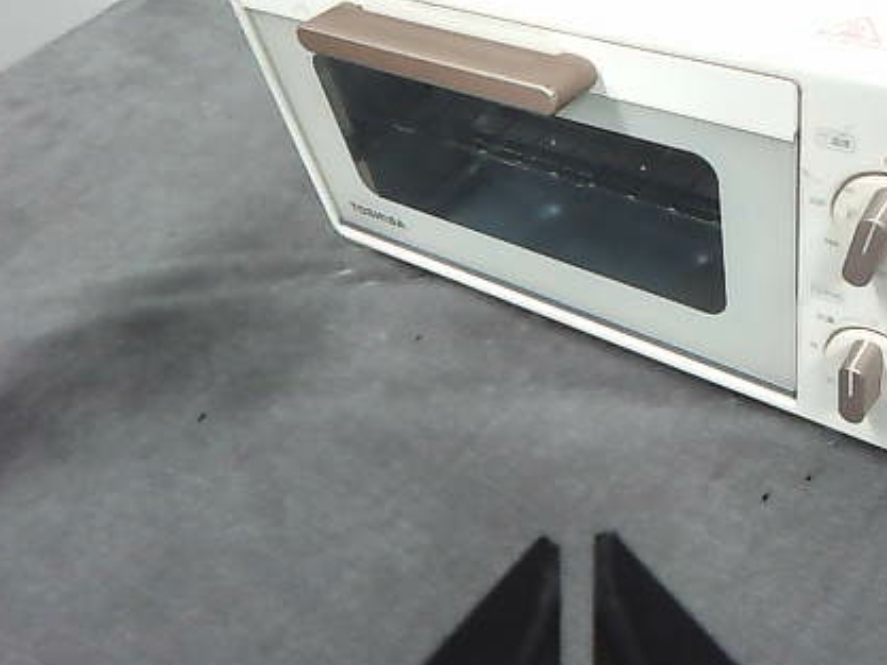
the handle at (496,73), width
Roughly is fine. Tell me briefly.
Roughly 2 cm.
